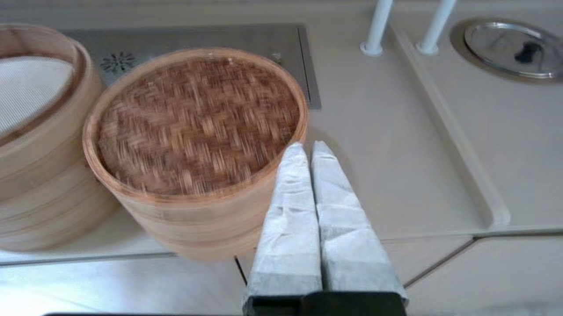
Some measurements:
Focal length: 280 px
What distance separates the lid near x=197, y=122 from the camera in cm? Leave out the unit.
35.5
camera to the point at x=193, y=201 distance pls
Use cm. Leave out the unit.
29.2
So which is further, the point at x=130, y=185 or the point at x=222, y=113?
point at x=222, y=113
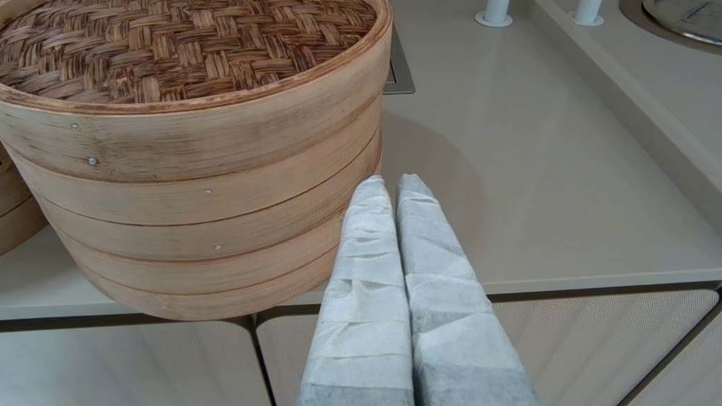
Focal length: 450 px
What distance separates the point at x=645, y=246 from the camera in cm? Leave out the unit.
41.0
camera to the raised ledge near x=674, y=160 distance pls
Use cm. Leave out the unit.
46.2
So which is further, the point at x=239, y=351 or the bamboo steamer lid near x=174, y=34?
point at x=239, y=351
